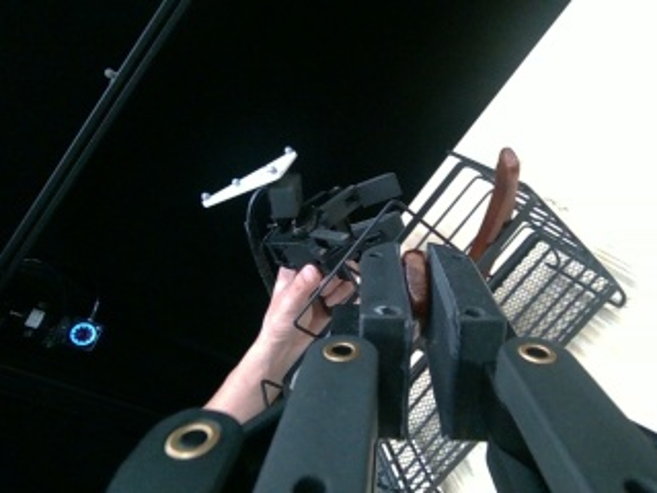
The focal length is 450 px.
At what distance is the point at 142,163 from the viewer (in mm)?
1008

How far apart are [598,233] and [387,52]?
0.803 metres

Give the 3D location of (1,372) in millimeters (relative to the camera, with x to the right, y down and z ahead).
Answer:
(-704, 274, 1025)

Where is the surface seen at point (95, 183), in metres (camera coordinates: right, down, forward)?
(-0.500, -0.135, 1.007)

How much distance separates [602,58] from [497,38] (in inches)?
26.95

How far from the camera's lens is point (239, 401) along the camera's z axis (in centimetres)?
44.4

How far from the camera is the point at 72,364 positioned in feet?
3.661

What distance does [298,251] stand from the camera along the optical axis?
0.372 m

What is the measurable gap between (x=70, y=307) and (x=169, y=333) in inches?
9.63

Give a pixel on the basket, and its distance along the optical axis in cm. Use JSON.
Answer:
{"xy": [559, 270], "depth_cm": 32.7}

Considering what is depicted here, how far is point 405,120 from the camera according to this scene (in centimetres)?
107.2

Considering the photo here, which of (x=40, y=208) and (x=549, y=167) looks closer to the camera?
(x=549, y=167)

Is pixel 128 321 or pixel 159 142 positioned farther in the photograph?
pixel 128 321

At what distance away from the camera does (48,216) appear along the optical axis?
95.4 cm

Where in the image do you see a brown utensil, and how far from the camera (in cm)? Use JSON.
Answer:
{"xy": [499, 196], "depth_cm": 20.1}

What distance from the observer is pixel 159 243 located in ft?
3.658

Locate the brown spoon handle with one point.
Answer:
(413,284)

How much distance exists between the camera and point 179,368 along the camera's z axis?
1.266 m

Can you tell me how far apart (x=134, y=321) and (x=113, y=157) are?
1.476 ft
